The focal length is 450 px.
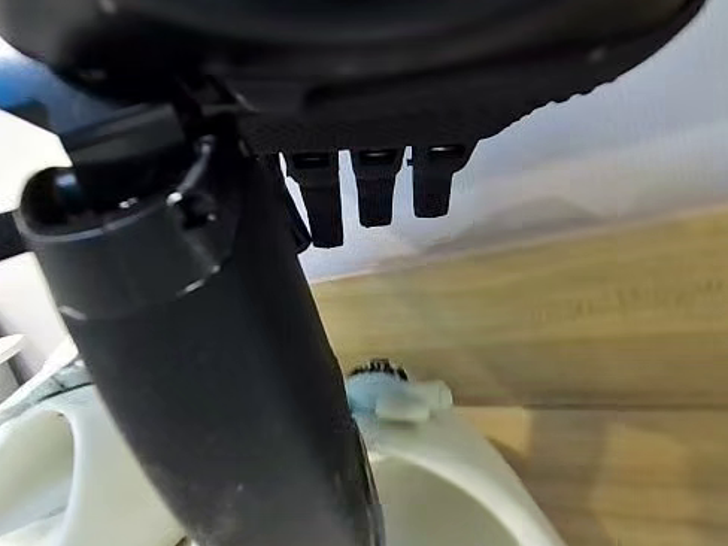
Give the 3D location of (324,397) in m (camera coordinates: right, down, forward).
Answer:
(-0.007, 0.021, 0.076)

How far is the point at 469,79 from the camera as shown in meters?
0.056

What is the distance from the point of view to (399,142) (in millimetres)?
76

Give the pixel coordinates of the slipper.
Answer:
(449,509)

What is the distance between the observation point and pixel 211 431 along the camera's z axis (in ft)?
0.219

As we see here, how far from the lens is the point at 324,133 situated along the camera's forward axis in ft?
0.226

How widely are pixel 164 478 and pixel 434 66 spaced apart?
70 millimetres

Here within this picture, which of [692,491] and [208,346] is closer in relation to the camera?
[208,346]

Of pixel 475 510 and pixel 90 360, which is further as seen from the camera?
pixel 475 510

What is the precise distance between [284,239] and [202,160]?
0.018 m

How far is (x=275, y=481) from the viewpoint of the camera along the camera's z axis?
0.074 metres

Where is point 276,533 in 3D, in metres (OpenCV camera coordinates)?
(-0.015, 0.045, 0.079)

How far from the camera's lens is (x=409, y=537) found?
0.146 m

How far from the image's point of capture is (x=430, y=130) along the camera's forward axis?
71mm

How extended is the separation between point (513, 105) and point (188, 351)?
5.7 cm

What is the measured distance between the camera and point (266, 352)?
6.6 cm

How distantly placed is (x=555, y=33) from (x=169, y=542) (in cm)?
21.6

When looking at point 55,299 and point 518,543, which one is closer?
point 55,299
